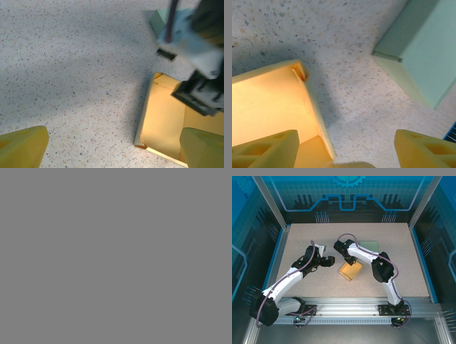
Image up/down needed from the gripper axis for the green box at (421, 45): up
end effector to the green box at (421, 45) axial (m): 0.084
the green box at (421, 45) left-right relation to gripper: right
